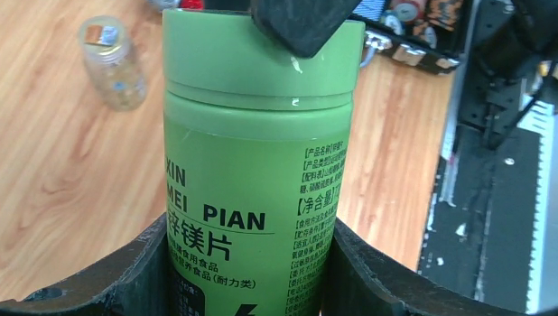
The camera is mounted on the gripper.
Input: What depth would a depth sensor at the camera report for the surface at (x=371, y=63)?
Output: 483 mm
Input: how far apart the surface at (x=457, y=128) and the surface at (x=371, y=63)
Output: 126 mm
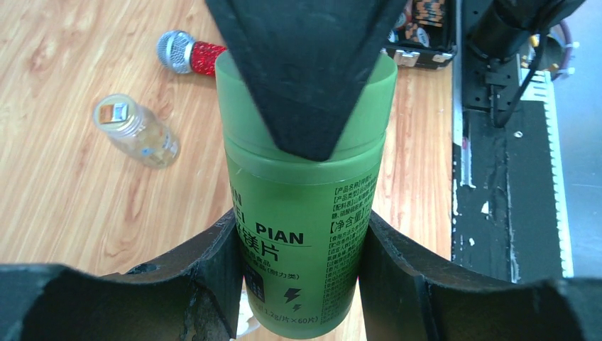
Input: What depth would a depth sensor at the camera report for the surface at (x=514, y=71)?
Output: 398 mm
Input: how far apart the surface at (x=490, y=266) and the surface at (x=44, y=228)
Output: 497 mm
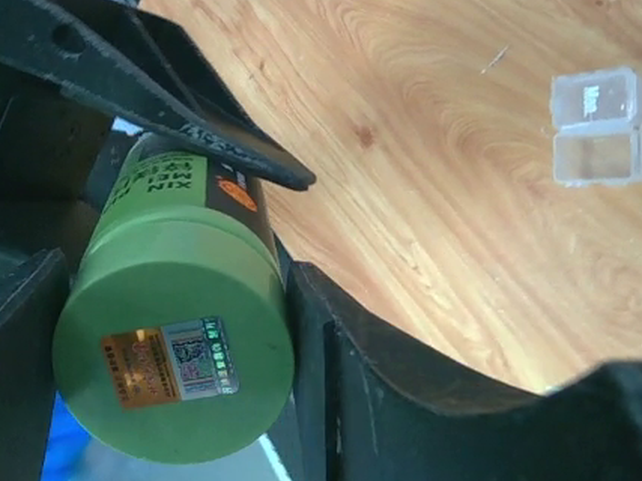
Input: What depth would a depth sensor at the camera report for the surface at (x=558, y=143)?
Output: 369 mm
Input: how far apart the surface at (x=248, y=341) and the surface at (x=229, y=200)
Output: 39 mm
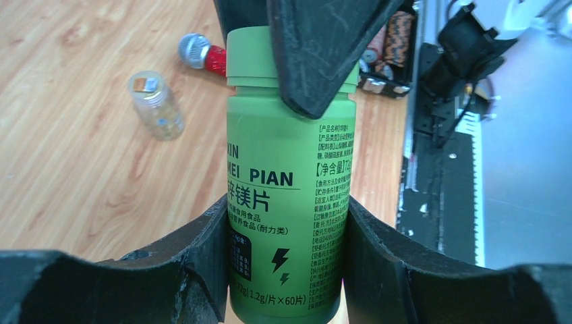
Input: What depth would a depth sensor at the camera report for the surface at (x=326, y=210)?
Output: 101 mm
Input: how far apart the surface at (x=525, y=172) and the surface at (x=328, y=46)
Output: 544 mm
